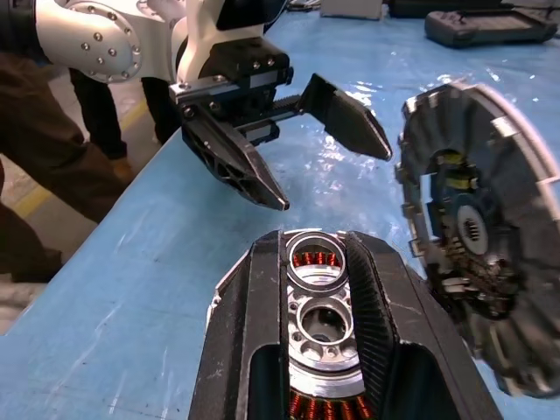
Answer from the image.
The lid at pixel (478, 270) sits 11 cm from the camera.
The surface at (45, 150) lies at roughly 84 cm from the camera.
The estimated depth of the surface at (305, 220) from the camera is 22 cm.
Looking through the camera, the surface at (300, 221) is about 22 cm away.
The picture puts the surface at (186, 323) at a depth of 17 cm.
